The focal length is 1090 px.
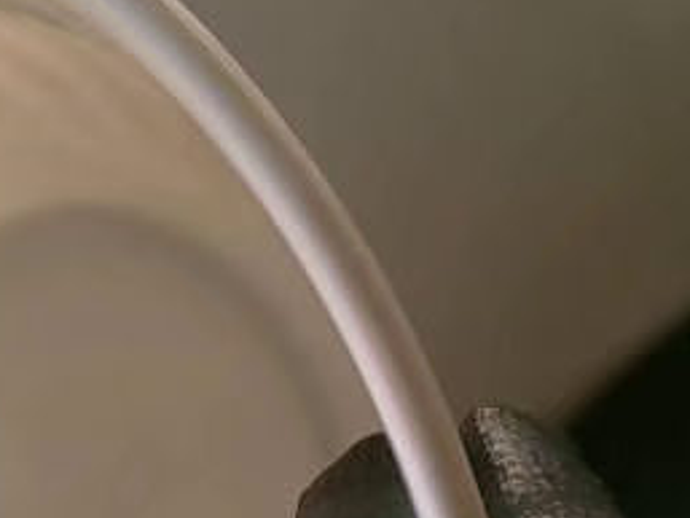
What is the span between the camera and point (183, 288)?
0.466 ft

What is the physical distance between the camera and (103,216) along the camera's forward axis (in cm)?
13.9

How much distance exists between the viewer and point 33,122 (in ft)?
0.43

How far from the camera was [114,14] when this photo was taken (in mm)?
66

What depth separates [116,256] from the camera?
142 millimetres

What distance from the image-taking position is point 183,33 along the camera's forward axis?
6.7cm

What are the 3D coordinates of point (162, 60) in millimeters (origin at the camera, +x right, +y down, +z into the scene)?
(-11, -12, 67)

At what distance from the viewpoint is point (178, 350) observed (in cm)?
14.4

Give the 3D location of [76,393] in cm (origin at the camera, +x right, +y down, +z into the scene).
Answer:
(-3.7, 1.9, 15.0)

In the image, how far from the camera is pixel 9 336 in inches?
5.89

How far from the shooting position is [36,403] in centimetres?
15.1
